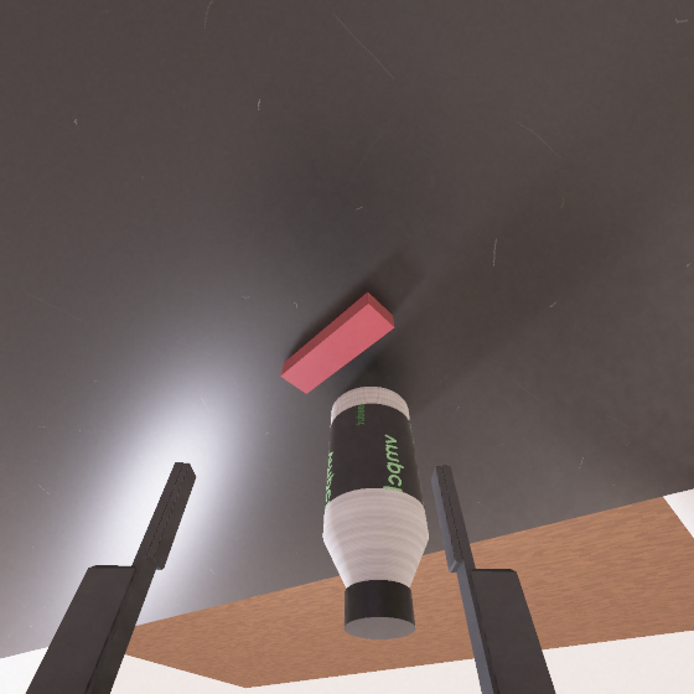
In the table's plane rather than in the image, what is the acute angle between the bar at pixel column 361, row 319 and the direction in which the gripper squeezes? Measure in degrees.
Around 46 degrees.
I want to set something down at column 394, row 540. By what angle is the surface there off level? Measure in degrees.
Around 60 degrees.
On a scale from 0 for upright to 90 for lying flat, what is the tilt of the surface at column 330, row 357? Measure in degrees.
Around 90 degrees.
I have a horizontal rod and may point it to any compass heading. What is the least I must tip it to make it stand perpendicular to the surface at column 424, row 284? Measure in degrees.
Around 90 degrees.
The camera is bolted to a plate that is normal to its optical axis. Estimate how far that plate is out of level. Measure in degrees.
Around 37 degrees.
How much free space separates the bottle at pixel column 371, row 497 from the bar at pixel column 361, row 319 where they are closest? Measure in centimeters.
Around 2.4 cm.
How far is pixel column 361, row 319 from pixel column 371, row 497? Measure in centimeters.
Around 8.7 cm.
